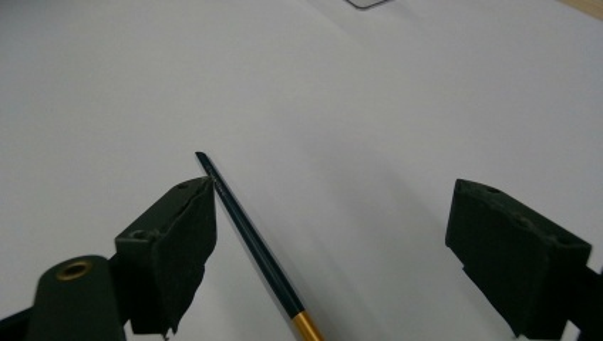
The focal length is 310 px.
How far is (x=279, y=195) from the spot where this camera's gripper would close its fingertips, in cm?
6.8

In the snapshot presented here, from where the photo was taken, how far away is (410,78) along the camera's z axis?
0.231m

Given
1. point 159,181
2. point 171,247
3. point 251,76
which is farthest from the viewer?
point 251,76

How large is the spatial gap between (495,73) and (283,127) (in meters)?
0.169

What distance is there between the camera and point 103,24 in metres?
0.272

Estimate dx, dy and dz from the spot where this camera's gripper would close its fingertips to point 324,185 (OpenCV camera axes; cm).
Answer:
(0.5, 0.2, 6.7)

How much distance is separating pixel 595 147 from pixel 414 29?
0.156 metres

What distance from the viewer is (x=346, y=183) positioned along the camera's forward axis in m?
0.180

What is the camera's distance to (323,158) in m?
0.190

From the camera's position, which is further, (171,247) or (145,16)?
(145,16)

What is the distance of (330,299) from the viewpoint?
14.6 cm

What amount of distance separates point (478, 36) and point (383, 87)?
112 millimetres

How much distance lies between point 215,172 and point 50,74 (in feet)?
0.546

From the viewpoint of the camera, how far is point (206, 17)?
0.277 meters

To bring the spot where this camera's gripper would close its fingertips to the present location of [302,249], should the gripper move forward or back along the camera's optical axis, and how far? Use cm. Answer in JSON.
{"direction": "forward", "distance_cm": 4.6}

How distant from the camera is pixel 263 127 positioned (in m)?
0.204

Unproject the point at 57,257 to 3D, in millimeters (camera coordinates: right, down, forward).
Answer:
(-124, 44, 156)

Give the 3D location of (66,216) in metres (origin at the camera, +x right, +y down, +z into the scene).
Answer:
(-0.129, 0.025, 0.169)

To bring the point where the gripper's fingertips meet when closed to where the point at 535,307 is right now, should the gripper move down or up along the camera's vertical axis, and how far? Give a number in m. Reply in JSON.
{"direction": "down", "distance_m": 0.023}

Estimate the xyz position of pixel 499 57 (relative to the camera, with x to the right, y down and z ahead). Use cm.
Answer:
(15.9, -9.1, 24.5)

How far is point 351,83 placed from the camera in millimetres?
228

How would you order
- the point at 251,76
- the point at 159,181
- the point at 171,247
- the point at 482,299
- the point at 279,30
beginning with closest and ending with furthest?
the point at 171,247, the point at 482,299, the point at 159,181, the point at 251,76, the point at 279,30

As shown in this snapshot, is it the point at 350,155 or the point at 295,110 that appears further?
the point at 295,110

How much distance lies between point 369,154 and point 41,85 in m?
0.242

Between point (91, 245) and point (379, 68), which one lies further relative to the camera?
point (379, 68)

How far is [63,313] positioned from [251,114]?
0.565 ft

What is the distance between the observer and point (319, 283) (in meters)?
0.149
